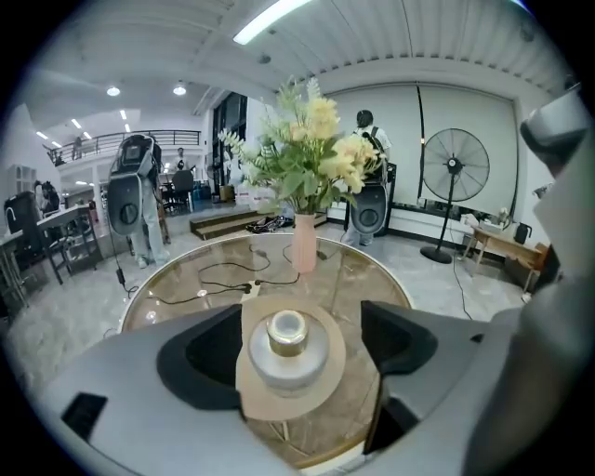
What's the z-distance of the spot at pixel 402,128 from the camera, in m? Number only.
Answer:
1.574
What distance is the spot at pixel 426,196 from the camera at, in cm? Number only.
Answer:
167.8
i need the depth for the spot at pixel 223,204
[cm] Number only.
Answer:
296.1
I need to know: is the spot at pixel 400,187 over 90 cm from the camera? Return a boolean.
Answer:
True
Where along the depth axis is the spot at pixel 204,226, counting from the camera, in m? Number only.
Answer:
1.878
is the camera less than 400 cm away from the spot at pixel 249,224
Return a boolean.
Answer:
True
